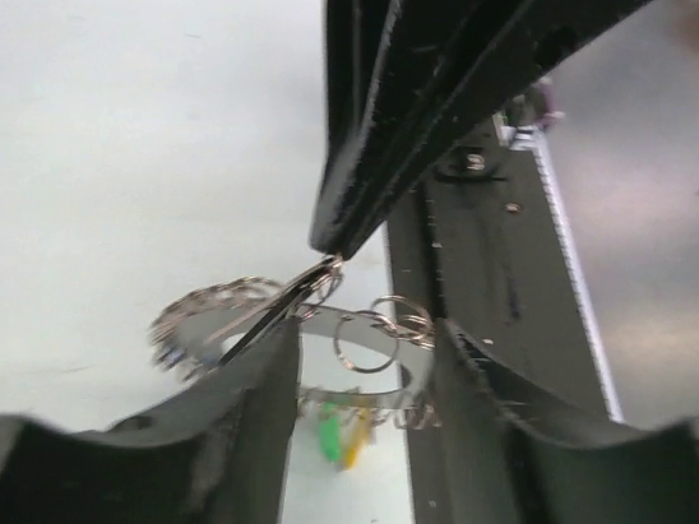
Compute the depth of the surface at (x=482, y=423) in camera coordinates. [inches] 3.4 in
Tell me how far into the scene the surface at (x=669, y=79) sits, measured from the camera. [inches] 22.3 in
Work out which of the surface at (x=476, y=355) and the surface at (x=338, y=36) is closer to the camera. the surface at (x=476, y=355)
